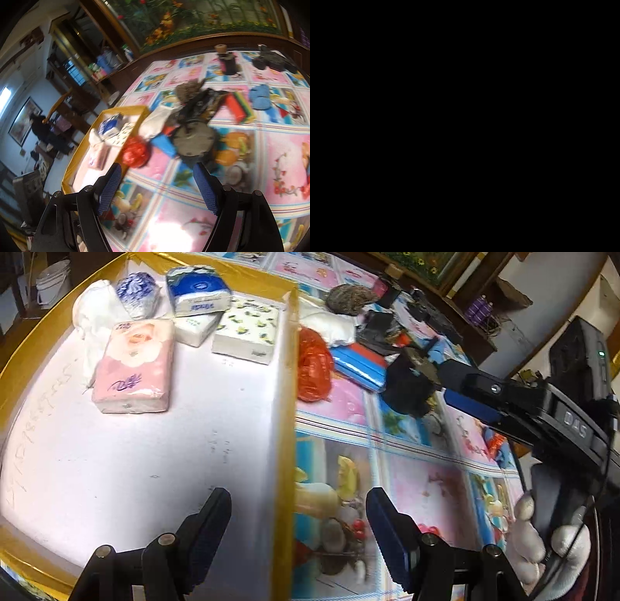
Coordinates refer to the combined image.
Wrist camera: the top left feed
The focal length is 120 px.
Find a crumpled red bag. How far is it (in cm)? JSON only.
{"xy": [135, 152], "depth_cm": 22.2}
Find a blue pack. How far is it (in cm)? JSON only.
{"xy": [164, 144], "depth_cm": 21.7}
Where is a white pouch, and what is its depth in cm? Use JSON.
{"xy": [157, 121], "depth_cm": 23.7}
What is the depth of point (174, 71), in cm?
45.4
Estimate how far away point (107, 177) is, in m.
0.09
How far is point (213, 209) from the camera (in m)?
0.06
